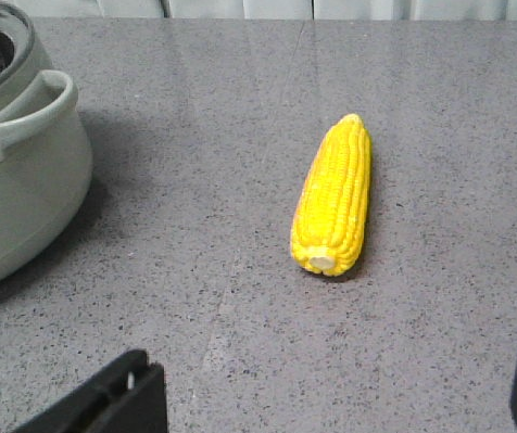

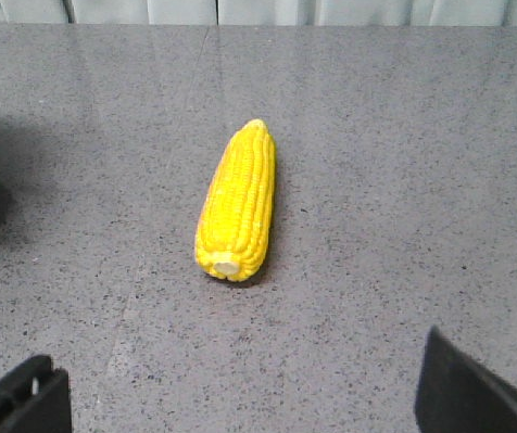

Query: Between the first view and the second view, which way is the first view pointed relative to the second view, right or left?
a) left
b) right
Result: a)
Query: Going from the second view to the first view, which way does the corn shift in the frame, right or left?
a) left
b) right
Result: b)
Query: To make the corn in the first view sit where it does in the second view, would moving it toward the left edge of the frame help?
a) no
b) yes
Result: b)
